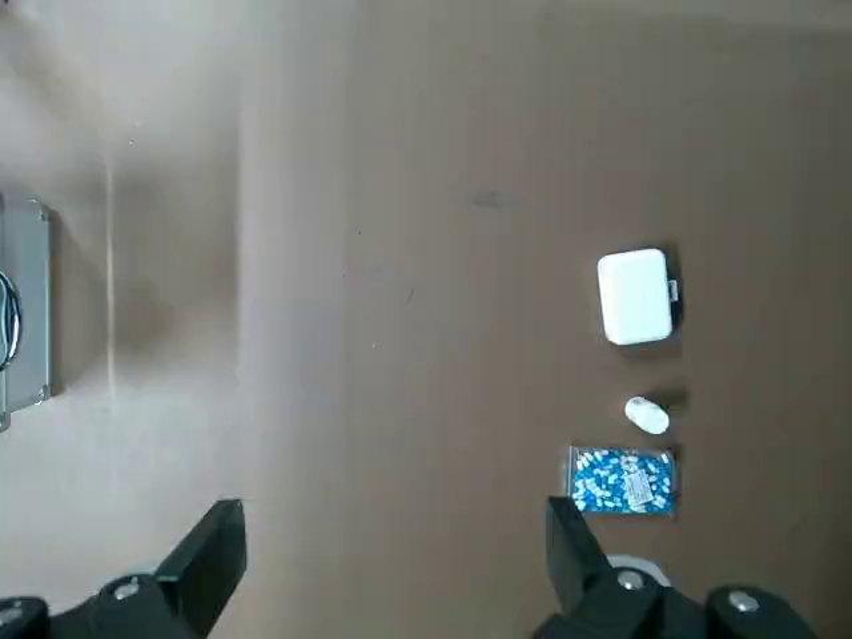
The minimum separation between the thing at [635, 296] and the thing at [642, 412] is 70 mm.
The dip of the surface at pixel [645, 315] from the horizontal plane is 3°.
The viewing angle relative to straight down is 5°.
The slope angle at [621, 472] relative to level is 3°.
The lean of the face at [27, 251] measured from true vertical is 2°.
